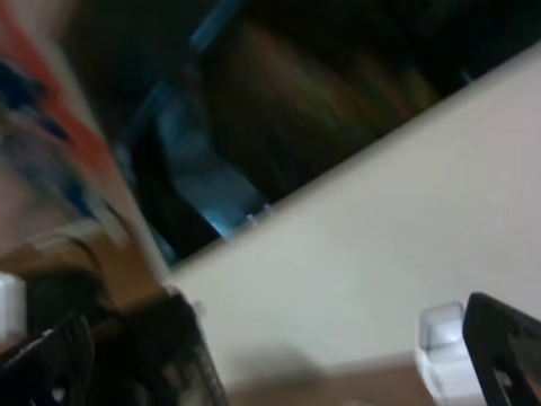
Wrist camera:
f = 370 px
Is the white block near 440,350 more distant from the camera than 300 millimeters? yes
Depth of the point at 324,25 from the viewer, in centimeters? Its depth is about 82.0 centimeters.
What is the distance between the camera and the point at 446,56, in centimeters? Somewhere near 67.8 centimeters.
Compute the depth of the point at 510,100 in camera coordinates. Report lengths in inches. That's 19.5 inches.
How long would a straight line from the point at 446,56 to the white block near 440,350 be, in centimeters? approx 51.4 centimeters
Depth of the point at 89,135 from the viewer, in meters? Depth: 1.178 meters.
